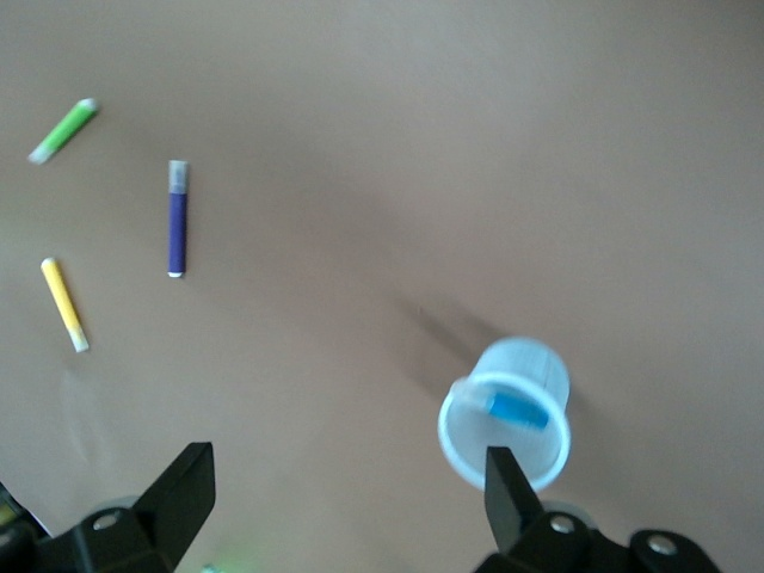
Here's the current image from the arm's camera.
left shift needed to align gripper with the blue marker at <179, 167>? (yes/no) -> Yes
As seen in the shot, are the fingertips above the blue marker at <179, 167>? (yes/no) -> No
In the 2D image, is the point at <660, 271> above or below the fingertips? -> Above
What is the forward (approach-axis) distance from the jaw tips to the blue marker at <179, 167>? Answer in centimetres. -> ~36.1 centimetres
